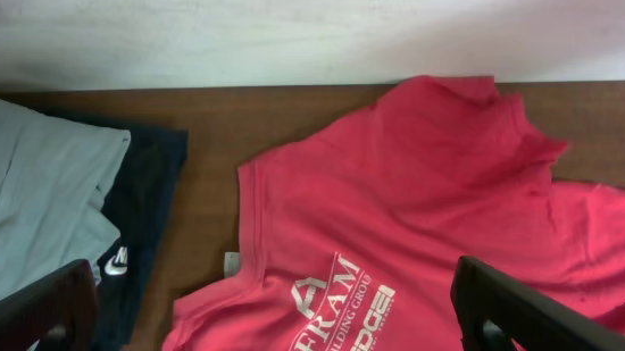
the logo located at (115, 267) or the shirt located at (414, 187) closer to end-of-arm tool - the logo
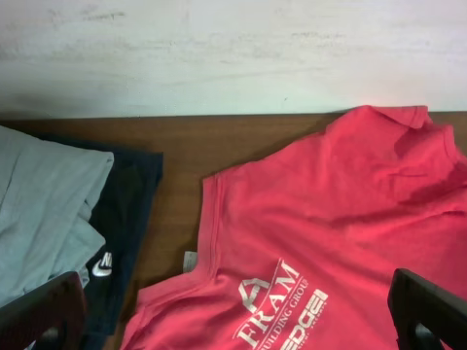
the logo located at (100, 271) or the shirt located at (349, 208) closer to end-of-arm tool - the logo
